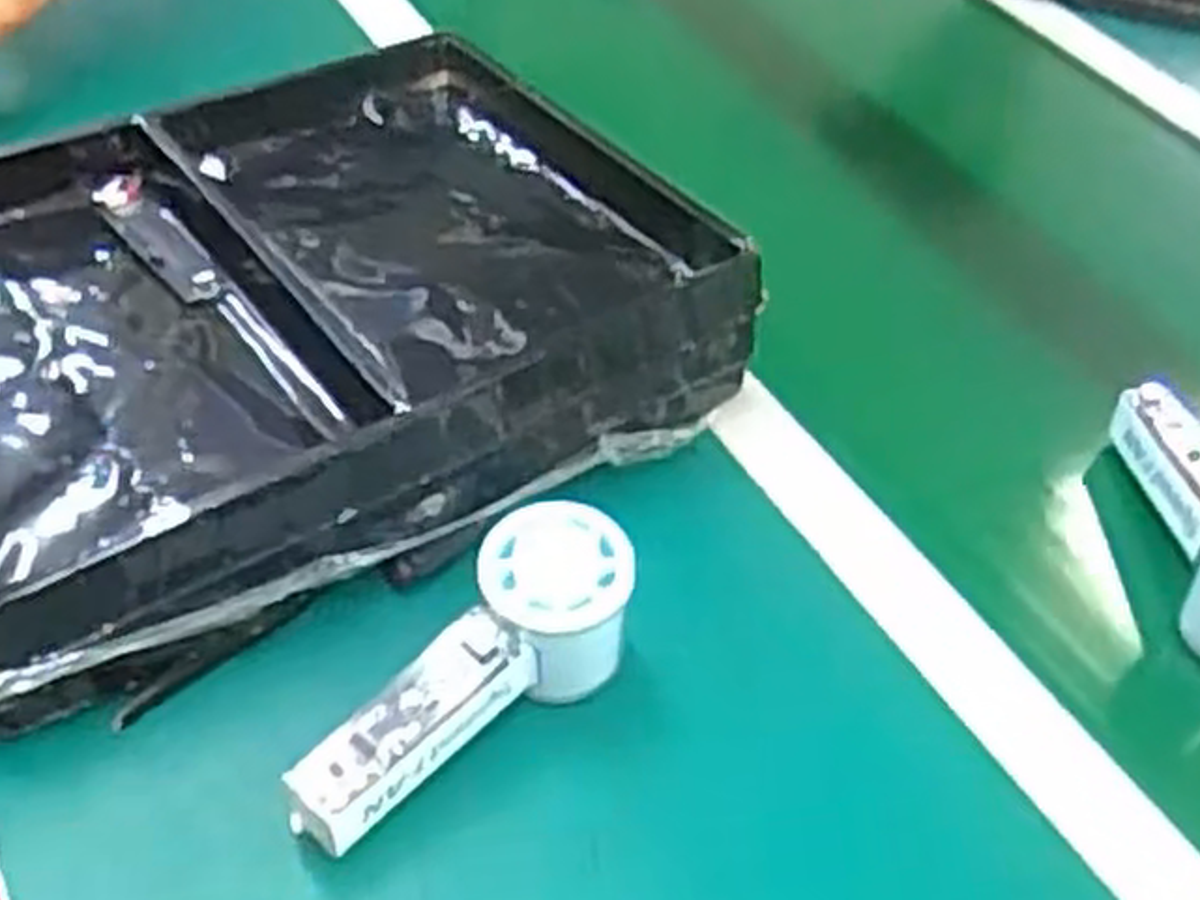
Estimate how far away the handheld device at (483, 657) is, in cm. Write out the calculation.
Edges: (617, 522), (332, 858)
Real span: about 16.4 cm
Span in the image = sqrt((617 - 332)^2 + (858 - 522)^2) = 441 px
Focal length: about 1390 px
Depth = focal length * real span / span in the image = 1390 * 16.4 / 441 = 51.7 cm
